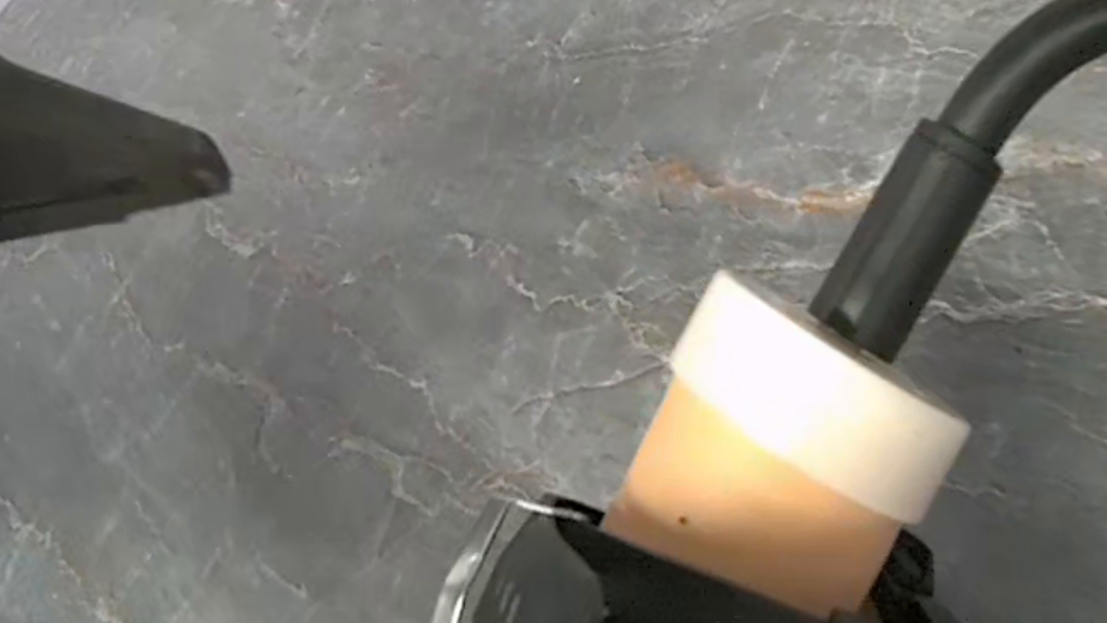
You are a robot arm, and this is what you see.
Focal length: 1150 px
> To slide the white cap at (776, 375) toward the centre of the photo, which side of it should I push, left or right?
right
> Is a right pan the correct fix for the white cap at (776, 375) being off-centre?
yes
